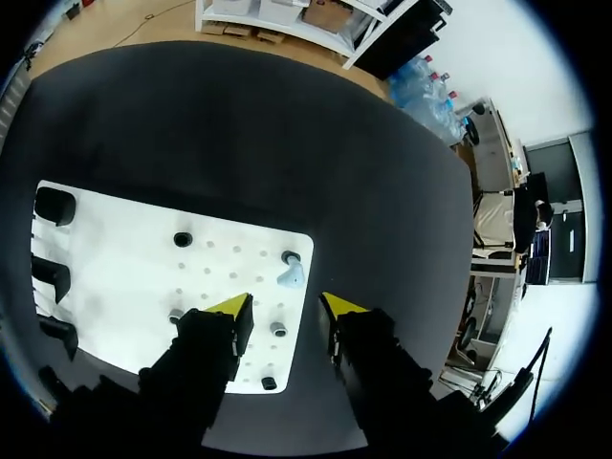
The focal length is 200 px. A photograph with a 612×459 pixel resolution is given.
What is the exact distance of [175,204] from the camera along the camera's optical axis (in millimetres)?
135

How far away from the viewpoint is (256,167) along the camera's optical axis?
0.158 m

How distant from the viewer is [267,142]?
0.162 m

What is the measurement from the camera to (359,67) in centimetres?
119.5

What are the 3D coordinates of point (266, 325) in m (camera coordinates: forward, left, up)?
(0.146, 0.022, -0.082)

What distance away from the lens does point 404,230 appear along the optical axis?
0.212m

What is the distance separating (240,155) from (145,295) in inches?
5.33

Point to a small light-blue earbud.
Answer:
(290, 277)

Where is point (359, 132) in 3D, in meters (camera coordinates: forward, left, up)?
(0.196, -0.071, 0.099)

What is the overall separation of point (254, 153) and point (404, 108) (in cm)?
153.5

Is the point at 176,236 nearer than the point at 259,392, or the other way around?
the point at 176,236

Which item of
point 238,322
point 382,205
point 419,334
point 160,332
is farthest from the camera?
point 419,334

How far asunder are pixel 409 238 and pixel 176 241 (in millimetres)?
238

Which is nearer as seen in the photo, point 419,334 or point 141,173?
point 141,173

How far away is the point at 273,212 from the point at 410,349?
10.82 inches

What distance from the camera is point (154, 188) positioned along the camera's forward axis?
12.9 centimetres

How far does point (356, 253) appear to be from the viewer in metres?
0.186

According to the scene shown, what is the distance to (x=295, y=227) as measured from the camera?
167 mm
